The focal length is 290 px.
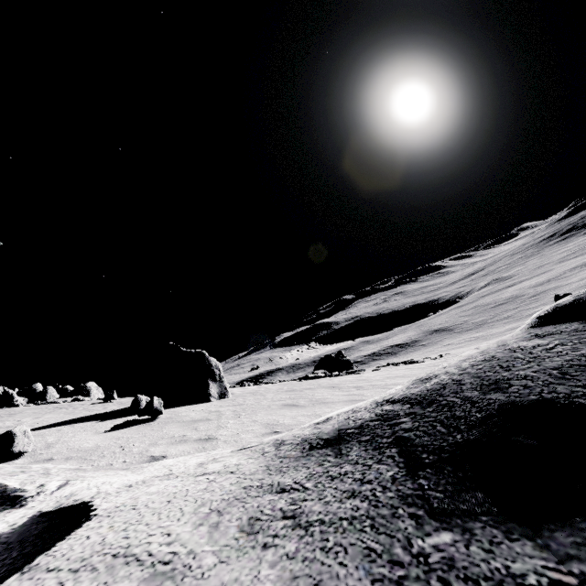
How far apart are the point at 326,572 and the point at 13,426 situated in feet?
41.4

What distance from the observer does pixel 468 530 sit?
150 centimetres

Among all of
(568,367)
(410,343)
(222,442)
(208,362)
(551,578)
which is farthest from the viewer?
(410,343)

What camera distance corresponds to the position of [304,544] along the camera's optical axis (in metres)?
1.60

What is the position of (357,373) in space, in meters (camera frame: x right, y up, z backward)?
(4.04, -5.02, -18.34)

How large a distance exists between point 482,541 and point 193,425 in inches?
286

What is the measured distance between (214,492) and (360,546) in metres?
1.13

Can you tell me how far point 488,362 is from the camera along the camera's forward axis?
2.88 m

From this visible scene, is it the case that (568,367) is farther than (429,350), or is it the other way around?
(429,350)

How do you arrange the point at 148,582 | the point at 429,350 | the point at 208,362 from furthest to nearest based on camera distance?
the point at 429,350
the point at 208,362
the point at 148,582

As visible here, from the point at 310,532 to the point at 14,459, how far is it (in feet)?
23.8

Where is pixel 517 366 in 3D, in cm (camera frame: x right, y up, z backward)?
(200, -66, -261)

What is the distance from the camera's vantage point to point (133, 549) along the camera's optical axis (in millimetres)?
1627

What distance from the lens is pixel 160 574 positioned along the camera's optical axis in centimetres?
147

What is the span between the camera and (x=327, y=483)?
2.07 m

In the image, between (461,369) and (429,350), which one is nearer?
(461,369)

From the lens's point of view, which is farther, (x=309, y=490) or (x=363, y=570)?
(x=309, y=490)

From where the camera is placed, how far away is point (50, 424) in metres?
9.16

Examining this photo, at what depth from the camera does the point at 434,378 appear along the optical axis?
300 cm

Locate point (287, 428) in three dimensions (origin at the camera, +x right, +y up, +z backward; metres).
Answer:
(-0.12, -2.79, -6.05)

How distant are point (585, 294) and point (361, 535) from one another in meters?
3.83

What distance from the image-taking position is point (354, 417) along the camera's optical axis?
9.55 ft

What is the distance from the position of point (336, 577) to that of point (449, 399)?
168 centimetres
